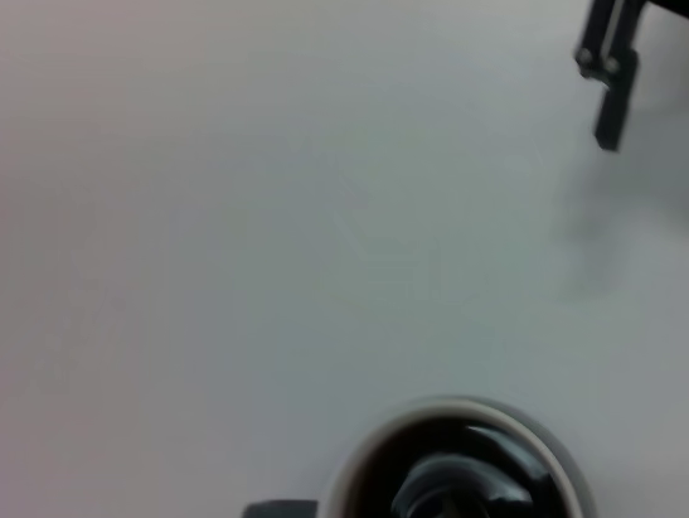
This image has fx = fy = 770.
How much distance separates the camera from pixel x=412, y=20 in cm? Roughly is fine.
37 cm.
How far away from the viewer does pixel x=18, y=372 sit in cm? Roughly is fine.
37 cm.
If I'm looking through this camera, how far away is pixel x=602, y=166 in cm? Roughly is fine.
33 cm.
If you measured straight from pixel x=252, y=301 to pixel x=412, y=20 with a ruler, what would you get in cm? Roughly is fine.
15 cm.
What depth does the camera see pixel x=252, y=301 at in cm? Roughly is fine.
35 cm.
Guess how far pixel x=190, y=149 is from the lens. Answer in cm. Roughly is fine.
38 cm.
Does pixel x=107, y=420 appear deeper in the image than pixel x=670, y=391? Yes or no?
Yes.
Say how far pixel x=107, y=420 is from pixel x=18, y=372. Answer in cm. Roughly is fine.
5 cm.
